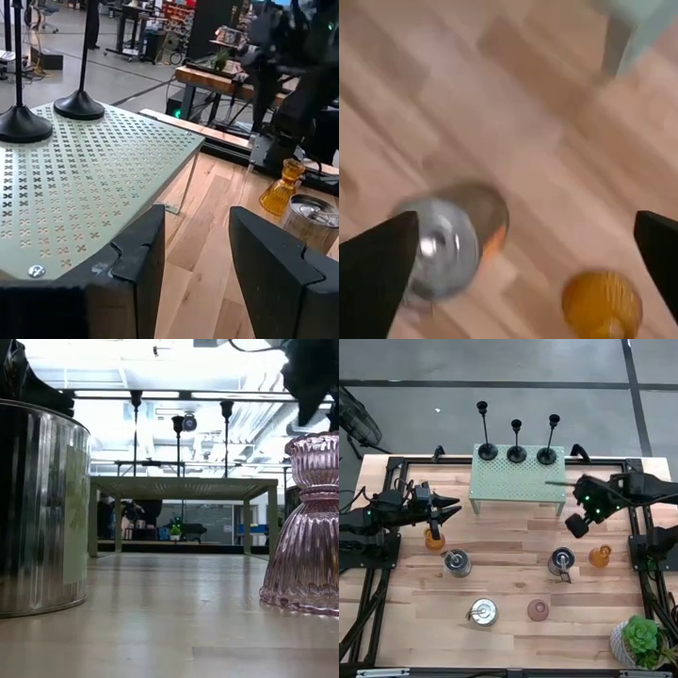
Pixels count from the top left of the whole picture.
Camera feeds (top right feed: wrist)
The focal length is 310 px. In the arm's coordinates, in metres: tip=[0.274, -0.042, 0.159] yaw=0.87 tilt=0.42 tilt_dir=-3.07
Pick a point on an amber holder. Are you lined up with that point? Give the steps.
Amber holder: pixel (602, 303)
Where the gripper would land: (573, 179)
Offset right in the image ~ 0.027 m
Offset up in the image ~ -0.099 m
Image right, in the arm's axes = (cos(yaw), sin(yaw)) = (cos(0.87), sin(0.87)) = (0.645, 0.764)
Image up, in the arm's axes = (-sin(yaw), cos(yaw)) = (-0.764, 0.645)
Move = offset right * image right + offset up * image up = 0.027 * (0.645, 0.764) + (-0.099) * (-0.764, 0.645) = (0.093, -0.043) m
Target = tip + move = (0.274, -0.042) + (0.093, -0.043) = (0.367, -0.085) m
Length of the move = sqrt(0.093**2 + (-0.043)**2) = 0.102 m
Lined up (within 0.02 m)? 0.102 >= 0.02, so no
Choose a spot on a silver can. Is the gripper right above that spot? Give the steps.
Silver can: pixel (443, 239)
Where the gripper would land: (573, 179)
Offset right in the image ~ -0.076 m
Offset up in the image ~ -0.034 m
Image right, in the arm's axes = (cos(yaw), sin(yaw)) = (cos(0.87), sin(0.87)) = (0.645, 0.764)
Image up, in the arm's axes = (-sin(yaw), cos(yaw)) = (-0.764, 0.645)
Move = offset right * image right + offset up * image up = -0.076 * (0.645, 0.764) + (-0.034) * (-0.764, 0.645) = (-0.023, -0.080) m
Target = tip + move = (0.274, -0.042) + (-0.023, -0.080) = (0.251, -0.122) m
Length of the move = sqrt((-0.023)**2 + (-0.080)**2) = 0.083 m
Lined up (within 0.02 m)? 0.083 >= 0.02, so no
